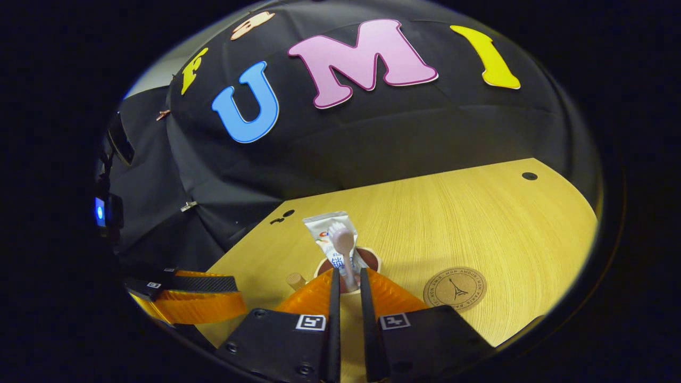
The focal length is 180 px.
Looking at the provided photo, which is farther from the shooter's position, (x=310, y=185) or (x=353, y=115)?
(x=310, y=185)

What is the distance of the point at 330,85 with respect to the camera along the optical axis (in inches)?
15.15

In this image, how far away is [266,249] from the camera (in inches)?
18.02

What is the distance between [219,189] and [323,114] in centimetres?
68.9

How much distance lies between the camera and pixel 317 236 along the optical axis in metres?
0.188

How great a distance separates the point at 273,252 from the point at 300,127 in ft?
1.430

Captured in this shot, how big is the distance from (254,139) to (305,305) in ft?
2.078

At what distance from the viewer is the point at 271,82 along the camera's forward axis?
1.304 feet

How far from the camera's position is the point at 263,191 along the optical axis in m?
0.693

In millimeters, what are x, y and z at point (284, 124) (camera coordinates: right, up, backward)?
(-188, 265, -495)

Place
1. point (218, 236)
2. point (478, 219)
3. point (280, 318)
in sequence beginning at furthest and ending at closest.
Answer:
point (218, 236)
point (478, 219)
point (280, 318)

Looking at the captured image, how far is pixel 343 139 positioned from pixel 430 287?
0.477 meters

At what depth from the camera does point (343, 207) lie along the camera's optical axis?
0.530 m

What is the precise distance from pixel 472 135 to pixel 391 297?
1.750 ft

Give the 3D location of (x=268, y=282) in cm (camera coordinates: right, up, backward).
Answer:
(-16.4, -22.1, -31.5)

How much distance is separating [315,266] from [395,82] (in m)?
0.550

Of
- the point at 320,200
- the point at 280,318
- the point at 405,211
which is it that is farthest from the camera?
the point at 320,200

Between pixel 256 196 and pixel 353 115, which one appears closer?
pixel 353 115

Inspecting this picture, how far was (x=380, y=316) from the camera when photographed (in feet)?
0.214

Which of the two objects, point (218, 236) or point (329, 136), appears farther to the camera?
point (218, 236)

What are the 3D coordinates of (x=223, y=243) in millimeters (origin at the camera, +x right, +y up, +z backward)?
(-772, -357, -882)

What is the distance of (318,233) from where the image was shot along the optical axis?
18.7cm

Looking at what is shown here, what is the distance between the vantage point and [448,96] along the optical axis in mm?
324
